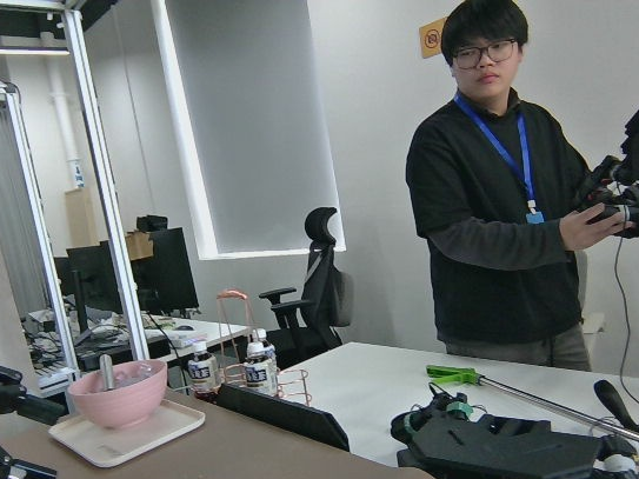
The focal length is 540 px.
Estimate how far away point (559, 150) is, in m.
1.25
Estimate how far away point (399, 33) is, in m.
2.49
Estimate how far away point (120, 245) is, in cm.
122.4
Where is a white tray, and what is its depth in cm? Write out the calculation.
Position in the image: (102, 446)
Opposite edges: (68, 446), (204, 420)
Apparent size = √((204 - 68)² + (446 - 420)²) = 138 px
True size ≈ 21.8 cm
Distance = focal length · true size / apparent size = 540 · 21.8 / 138 = 85.3 cm
